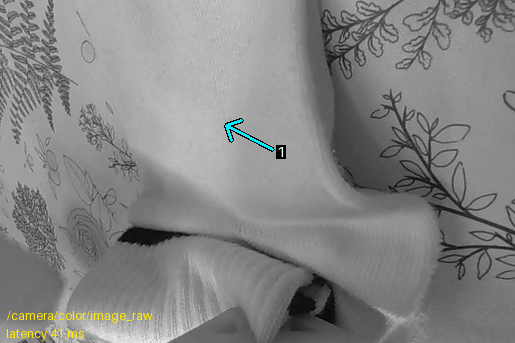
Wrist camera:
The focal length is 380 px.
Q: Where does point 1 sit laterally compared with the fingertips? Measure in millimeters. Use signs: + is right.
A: -9
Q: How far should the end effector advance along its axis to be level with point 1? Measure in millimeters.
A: 23
